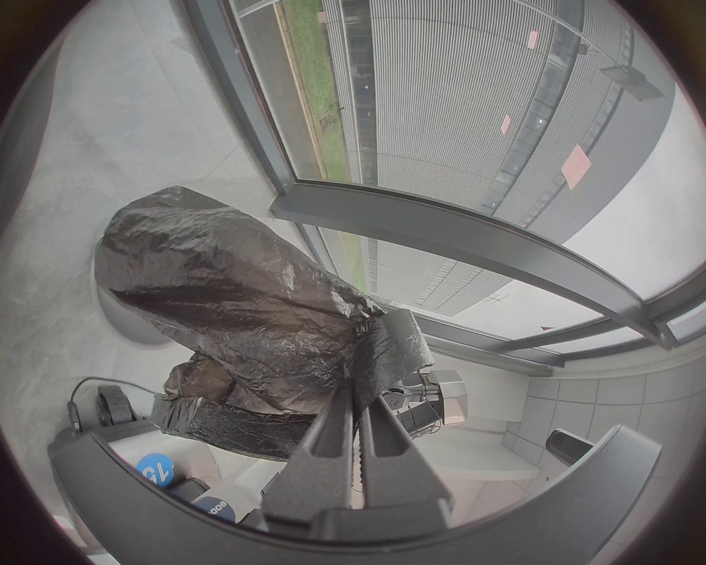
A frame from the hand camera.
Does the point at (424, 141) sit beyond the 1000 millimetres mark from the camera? No
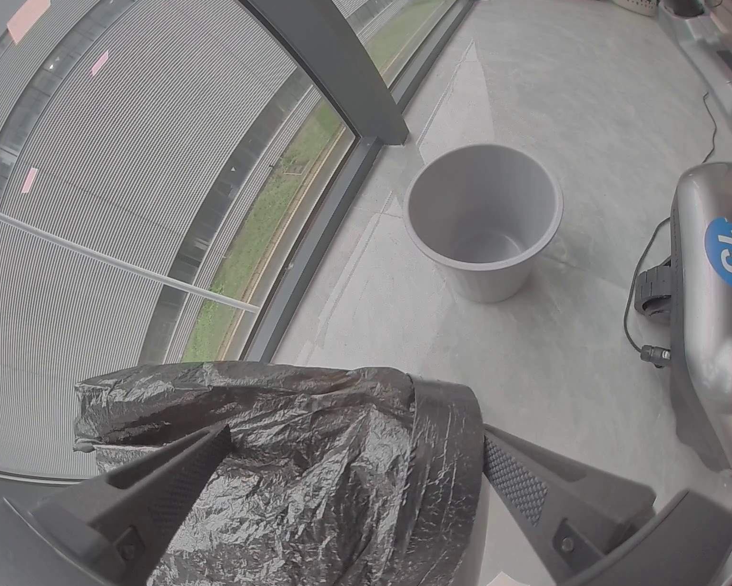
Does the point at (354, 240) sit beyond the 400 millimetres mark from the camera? Yes
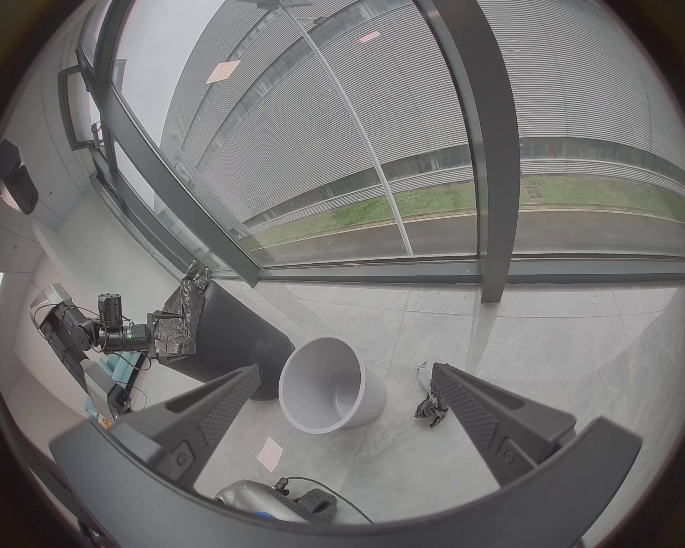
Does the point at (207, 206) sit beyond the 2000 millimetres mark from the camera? No
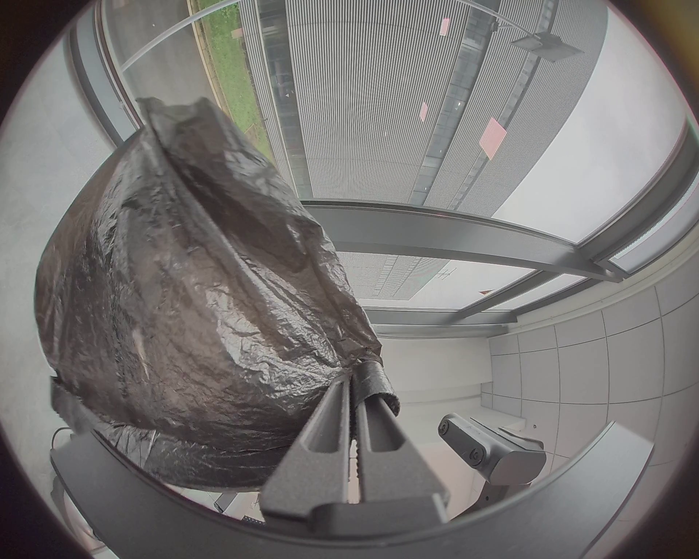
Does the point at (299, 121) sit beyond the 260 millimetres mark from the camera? Yes
